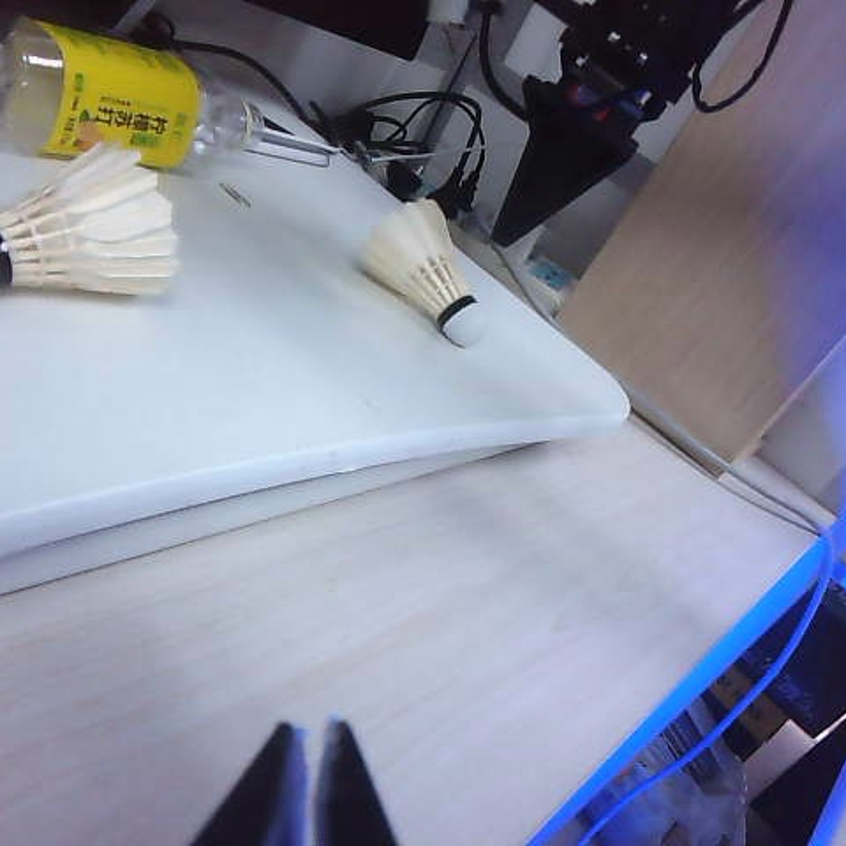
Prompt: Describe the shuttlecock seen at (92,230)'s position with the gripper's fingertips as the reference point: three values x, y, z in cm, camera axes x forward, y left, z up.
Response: (21.1, 10.6, 11.2)

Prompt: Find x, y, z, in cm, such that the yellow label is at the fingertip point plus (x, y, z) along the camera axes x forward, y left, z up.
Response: (32.7, 12.9, 21.1)

